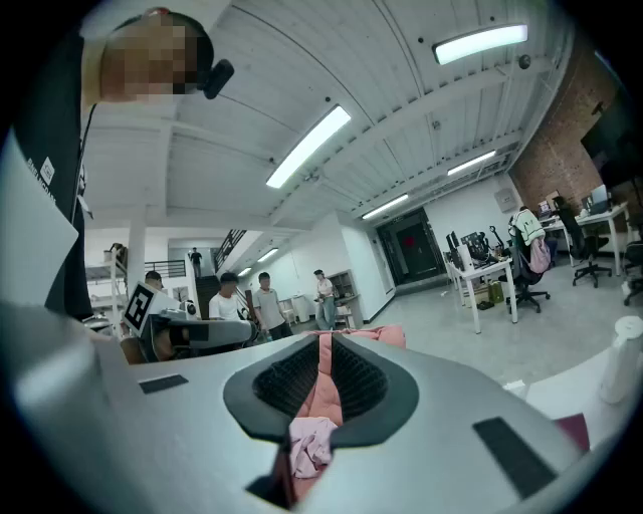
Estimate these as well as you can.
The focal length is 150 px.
The estimated depth of the point at [365, 209] from the camera is 4.08m.
The 3D distance between the point at [219, 182] and the point at [250, 281] comes to 4.69m.
How much farther the point at [250, 281] is than the point at [429, 147] from the camera: 3.67m.
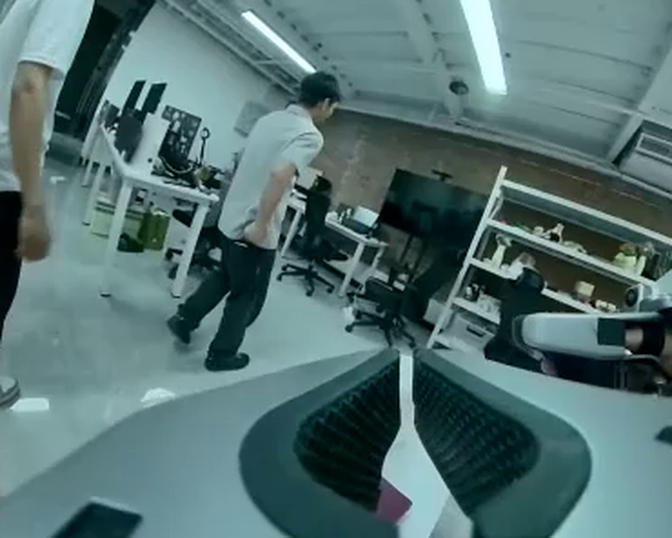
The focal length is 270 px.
The estimated depth of the point at [404, 249] from the camera is 3.36m.
The 3D distance between the point at [404, 249] and the point at [264, 133] comes to 2.52m.
How much farther the point at [166, 329] is than the point at [264, 133] from the camera: 0.50m.
